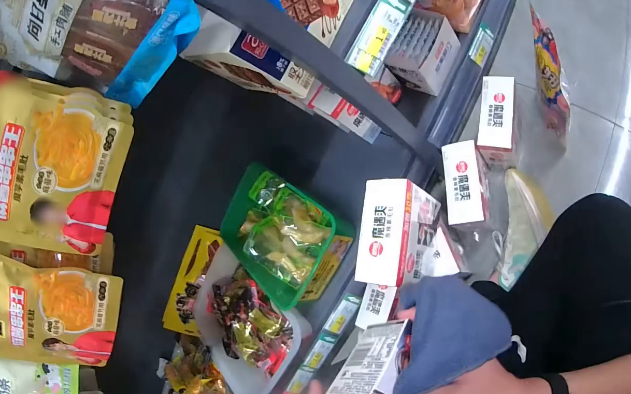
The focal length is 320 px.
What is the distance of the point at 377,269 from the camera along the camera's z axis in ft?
1.263

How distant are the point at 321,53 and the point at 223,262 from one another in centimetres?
60.4

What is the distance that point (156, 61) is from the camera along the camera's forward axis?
0.914 feet

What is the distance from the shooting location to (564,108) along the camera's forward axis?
0.376 meters

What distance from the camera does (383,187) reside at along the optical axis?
0.410 meters

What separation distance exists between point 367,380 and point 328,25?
407 mm

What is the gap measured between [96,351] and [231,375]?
0.366 meters

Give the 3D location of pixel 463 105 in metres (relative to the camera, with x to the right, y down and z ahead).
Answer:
(0.298, -0.187, 0.575)

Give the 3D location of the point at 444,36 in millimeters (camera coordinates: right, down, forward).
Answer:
(236, -296, 496)

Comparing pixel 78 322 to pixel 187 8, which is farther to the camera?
pixel 78 322

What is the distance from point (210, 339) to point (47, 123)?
66.9 centimetres

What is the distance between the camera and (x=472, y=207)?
45.7 cm

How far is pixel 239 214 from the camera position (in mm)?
739

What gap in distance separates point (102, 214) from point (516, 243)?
1.996 ft

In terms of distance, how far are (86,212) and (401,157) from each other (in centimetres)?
51.7

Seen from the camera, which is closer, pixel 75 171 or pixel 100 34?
pixel 100 34

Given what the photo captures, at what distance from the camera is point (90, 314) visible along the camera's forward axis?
0.332 m

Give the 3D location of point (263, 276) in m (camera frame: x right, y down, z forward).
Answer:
(-0.115, 0.175, 0.682)

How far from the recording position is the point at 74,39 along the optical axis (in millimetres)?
220

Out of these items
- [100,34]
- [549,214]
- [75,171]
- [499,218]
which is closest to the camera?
[100,34]

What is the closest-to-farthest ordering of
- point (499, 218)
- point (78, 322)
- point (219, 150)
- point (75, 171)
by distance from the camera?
point (75, 171), point (78, 322), point (499, 218), point (219, 150)

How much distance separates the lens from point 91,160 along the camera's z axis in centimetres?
27.7

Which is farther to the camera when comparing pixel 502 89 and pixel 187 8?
pixel 502 89
